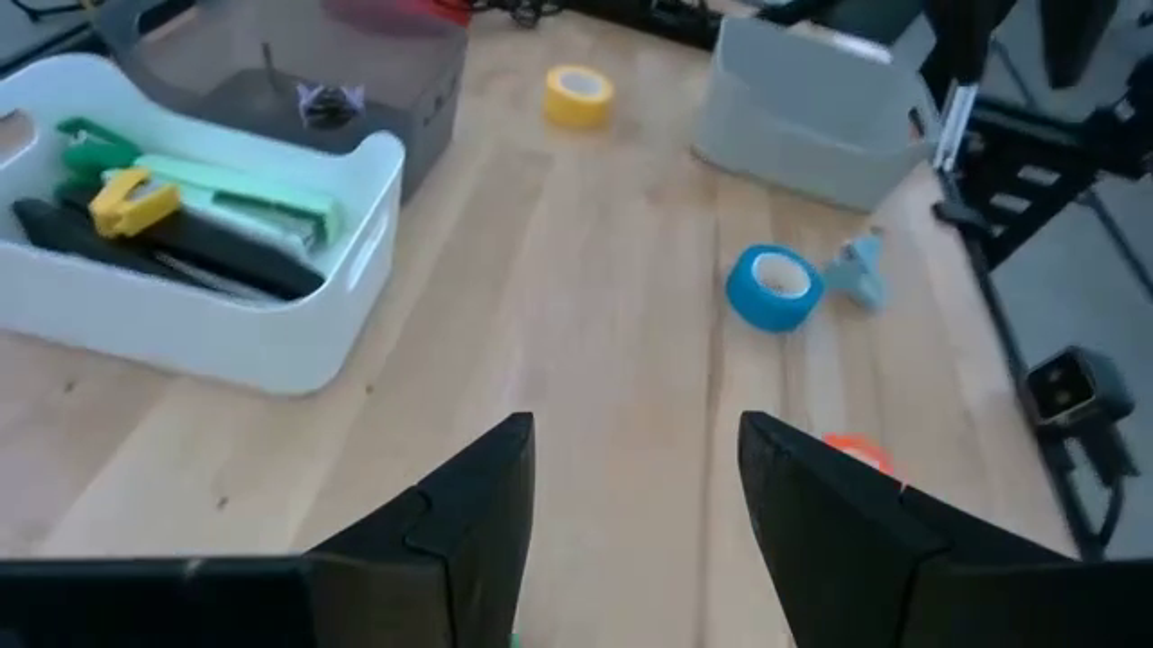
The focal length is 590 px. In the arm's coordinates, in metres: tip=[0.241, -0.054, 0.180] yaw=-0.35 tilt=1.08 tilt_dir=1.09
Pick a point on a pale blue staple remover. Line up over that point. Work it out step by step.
Pale blue staple remover: pixel (862, 270)
Going straight down, the gripper lands: below the image
Offset right in the image ~ 0.245 m
Offset up in the image ~ 0.265 m
Image right, in the arm's axes = (cos(yaw), sin(yaw)) = (cos(-0.35), sin(-0.35)) = (0.939, -0.343)
Image up, in the arm's axes = (-sin(yaw), cos(yaw)) = (0.343, 0.939)
Move = offset right * image right + offset up * image up = 0.245 * (0.939, -0.343) + 0.265 * (0.343, 0.939) = (0.321, 0.165) m
Goal = tip + move = (0.241, -0.054) + (0.321, 0.165) = (0.562, 0.111) m
Length of the move = sqrt(0.321**2 + 0.165**2) = 0.361 m
Lined up before moving (within 0.02 m)? 0.361 >= 0.02, so no
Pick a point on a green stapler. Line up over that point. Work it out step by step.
Green stapler: pixel (236, 198)
Going straight down, the gripper lands: below the image
Offset right in the image ~ -0.180 m
Offset up in the image ~ 0.223 m
Image right, in the arm's axes = (cos(yaw), sin(yaw)) = (cos(-0.35), sin(-0.35)) = (0.939, -0.343)
Image up, in the arm's axes = (-sin(yaw), cos(yaw)) = (0.343, 0.939)
Move = offset right * image right + offset up * image up = -0.180 * (0.939, -0.343) + 0.223 * (0.343, 0.939) = (-0.093, 0.271) m
Goal = tip + move = (0.241, -0.054) + (-0.093, 0.271) = (0.148, 0.217) m
Length of the move = sqrt((-0.093)**2 + 0.271**2) = 0.287 m
Lined up before moving (within 0.02 m)? 0.287 >= 0.02, so no
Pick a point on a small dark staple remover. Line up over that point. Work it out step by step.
Small dark staple remover: pixel (325, 103)
Going straight down, the gripper lands: below the image
Offset right in the image ~ -0.168 m
Offset up in the image ~ 0.356 m
Image right, in the arm's axes = (cos(yaw), sin(yaw)) = (cos(-0.35), sin(-0.35)) = (0.939, -0.343)
Image up, in the arm's axes = (-sin(yaw), cos(yaw)) = (0.343, 0.939)
Move = offset right * image right + offset up * image up = -0.168 * (0.939, -0.343) + 0.356 * (0.343, 0.939) = (-0.036, 0.392) m
Goal = tip + move = (0.241, -0.054) + (-0.036, 0.392) = (0.205, 0.338) m
Length of the move = sqrt((-0.036)**2 + 0.392**2) = 0.394 m
Lined up before moving (within 0.02 m)? 0.394 >= 0.02, so no
